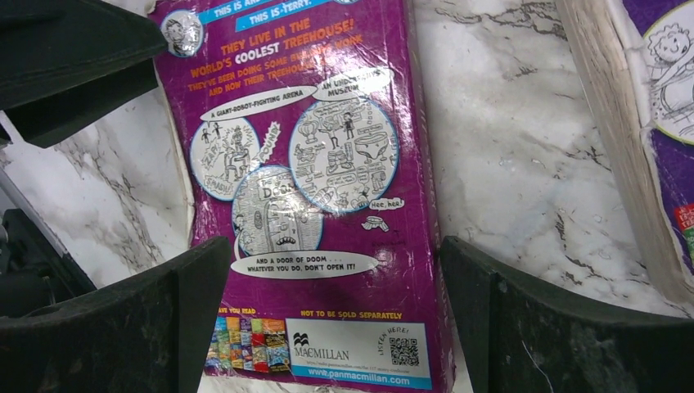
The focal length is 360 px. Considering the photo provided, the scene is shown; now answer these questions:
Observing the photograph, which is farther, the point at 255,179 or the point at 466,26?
the point at 255,179

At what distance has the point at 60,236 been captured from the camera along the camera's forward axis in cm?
31.6

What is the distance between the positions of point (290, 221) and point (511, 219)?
0.318ft

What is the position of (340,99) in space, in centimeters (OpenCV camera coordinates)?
(-0.4, -4.3, 15.3)

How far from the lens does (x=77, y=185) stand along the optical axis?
29.7cm

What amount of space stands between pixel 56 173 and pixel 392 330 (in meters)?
0.328

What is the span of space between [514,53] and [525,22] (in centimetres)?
1.2

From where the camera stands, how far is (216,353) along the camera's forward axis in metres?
0.189

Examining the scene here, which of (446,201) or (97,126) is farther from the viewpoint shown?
(97,126)

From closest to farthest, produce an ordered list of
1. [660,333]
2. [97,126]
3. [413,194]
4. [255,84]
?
1. [660,333]
2. [413,194]
3. [255,84]
4. [97,126]

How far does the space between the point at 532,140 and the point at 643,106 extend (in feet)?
0.141

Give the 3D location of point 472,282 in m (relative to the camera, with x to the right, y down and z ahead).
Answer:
(0.039, 0.026, 0.111)

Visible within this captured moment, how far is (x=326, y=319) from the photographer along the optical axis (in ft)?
0.534

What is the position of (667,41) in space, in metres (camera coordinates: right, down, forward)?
(0.092, -0.045, 0.101)

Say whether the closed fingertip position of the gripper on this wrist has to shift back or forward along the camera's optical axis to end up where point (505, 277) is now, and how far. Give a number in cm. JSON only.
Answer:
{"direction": "back", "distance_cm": 5.5}

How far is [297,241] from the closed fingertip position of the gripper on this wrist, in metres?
0.023

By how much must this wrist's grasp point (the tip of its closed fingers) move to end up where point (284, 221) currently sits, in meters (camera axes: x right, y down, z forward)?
(-0.024, -0.008, 0.017)

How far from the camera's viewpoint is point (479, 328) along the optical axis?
0.106 meters

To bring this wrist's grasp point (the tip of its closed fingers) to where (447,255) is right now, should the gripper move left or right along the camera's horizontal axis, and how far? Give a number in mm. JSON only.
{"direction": "right", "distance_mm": 45}

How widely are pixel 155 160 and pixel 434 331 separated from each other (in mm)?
216

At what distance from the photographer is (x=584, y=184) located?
0.137 m

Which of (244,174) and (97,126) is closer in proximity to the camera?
(244,174)

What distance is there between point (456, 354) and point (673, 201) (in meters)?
0.105

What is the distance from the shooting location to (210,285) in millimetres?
125

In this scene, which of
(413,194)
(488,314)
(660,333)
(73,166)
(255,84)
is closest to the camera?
(660,333)

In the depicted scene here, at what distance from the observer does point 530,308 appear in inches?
3.02

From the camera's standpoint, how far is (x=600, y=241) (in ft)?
0.445
